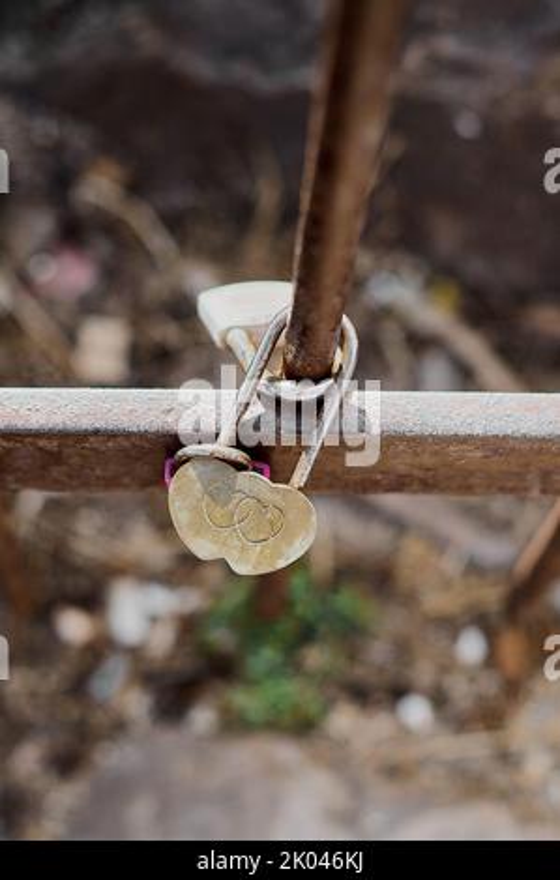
**Question:** How wide should I open the fingers to get around the padlock shackle at column 328, row 397? Use cm.
**Answer:** 3.2 centimetres

**Question:** How wide should I open the fingers to get around the brass padlock at column 244, row 493? Use cm.
**Answer:** 5.0 centimetres

**Question:** How long does the padlock shackle at column 328, row 397 measure from end to end? Use cm.
**Answer:** 5.6 centimetres

**Question:** What's the distance from my viewpoint to the brass padlock at column 244, row 493? Use cm.
**Answer:** 46.8 centimetres

**Question:** Give the true size of the brass padlock at column 244, row 493 along its longest axis. Use cm.
**Answer:** 9.0 centimetres

